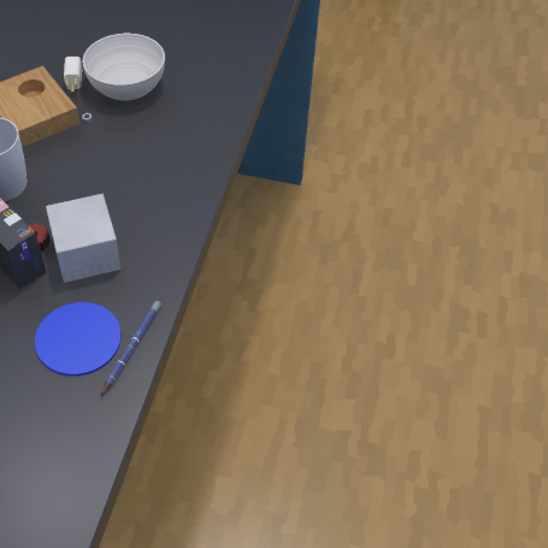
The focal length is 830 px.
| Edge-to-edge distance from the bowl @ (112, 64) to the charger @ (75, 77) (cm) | 1.3 centimeters |
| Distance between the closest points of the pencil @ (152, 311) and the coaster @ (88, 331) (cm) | 0.9 centimeters |
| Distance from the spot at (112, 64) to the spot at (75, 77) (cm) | 6.3 centimeters |
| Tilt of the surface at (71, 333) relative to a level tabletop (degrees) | 0 deg |
